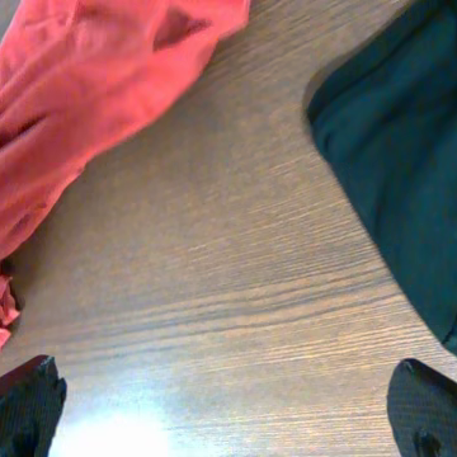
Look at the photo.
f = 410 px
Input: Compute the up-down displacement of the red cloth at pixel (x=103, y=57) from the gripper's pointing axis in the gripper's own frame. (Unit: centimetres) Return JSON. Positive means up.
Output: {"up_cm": 6.1}
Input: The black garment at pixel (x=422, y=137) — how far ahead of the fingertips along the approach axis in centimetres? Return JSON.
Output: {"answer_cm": 15.7}
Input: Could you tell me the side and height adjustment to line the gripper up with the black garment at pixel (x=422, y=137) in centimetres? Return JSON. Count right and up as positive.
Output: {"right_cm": 10.8, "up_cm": 2.2}
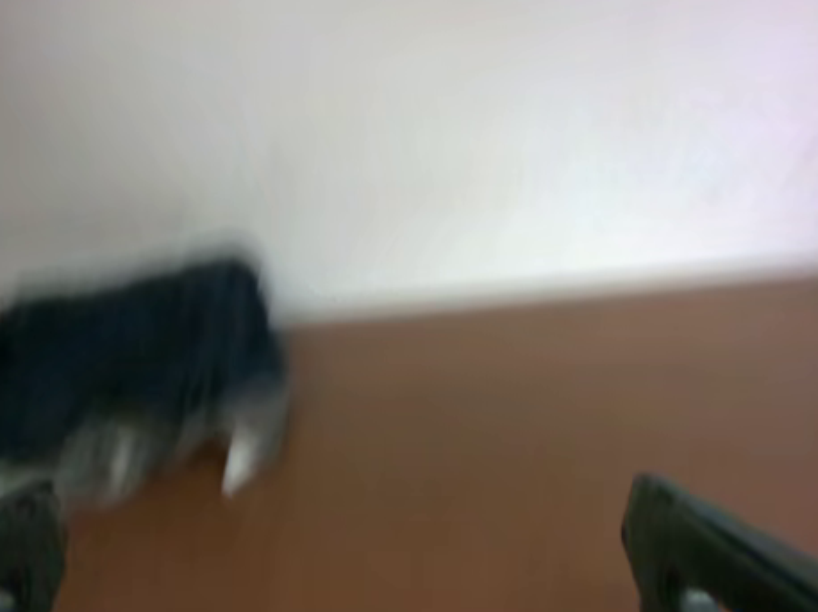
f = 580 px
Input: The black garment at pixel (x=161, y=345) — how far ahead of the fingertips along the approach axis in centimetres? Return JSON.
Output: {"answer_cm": 32.0}
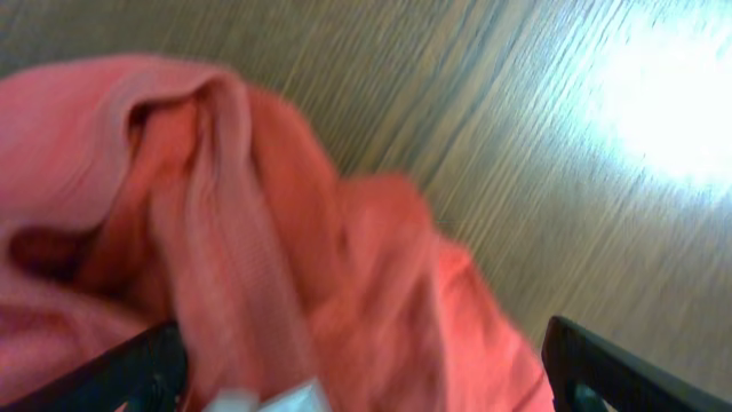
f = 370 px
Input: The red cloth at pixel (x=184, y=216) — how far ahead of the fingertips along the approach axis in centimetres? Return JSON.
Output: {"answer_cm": 3.6}
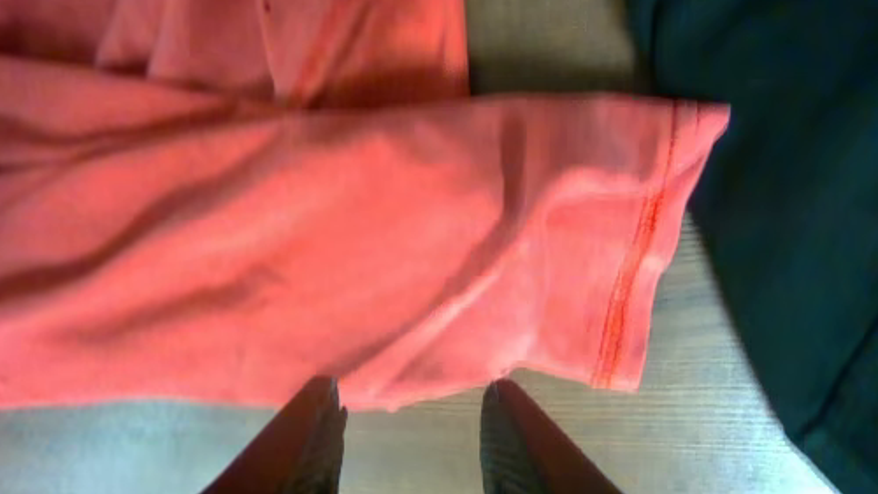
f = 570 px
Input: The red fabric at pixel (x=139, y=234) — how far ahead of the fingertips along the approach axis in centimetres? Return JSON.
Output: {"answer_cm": 12.6}
